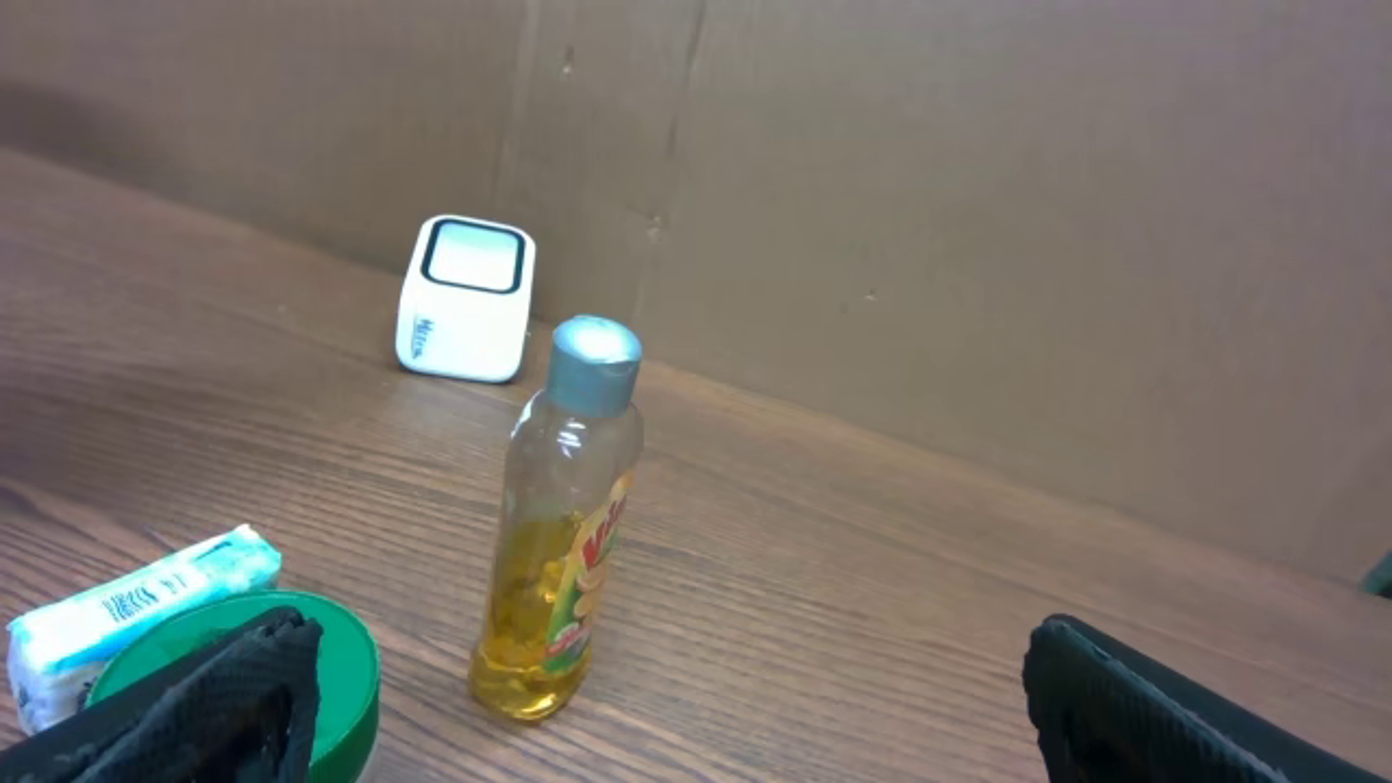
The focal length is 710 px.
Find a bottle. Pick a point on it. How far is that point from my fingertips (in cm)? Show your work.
Where the fingertips would meet: at (688, 647), depth ≈ 9.5 cm
Bottle: at (577, 433), depth ≈ 23.9 cm
Forward = object depth − fingertip depth = 23.9 − 9.5 = 14.4 cm
Right of the fingertips ≈ -3.8 cm
Down from the fingertips ≈ -1.9 cm
Distance = √(forward² + right² + down²) = √(14.4² + (-3.8)² + (-1.9)²) = 15.0 cm
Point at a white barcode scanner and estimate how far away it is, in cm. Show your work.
Location: (466, 292)
Opposite edges: (403, 289), (528, 307)
Apparent size = √((528 − 403)² + (307 − 289)²) = 126 px
True size ≈ 8.7 cm
Depth = focal length × true size / apparent size = 710 × 8.7 / 126 = 49.0 cm
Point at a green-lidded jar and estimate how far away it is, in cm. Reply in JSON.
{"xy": [351, 666], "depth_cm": 19.3}
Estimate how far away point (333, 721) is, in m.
0.180
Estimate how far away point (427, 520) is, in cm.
37.9
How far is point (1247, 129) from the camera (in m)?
0.492
